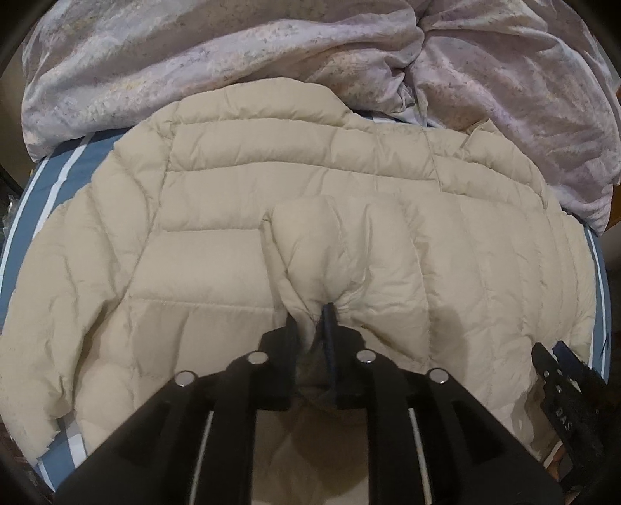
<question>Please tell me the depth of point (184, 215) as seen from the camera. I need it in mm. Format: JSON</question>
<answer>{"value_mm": 134}</answer>
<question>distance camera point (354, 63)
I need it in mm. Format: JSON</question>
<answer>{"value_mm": 151}</answer>
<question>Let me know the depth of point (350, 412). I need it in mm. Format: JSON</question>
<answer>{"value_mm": 99}</answer>
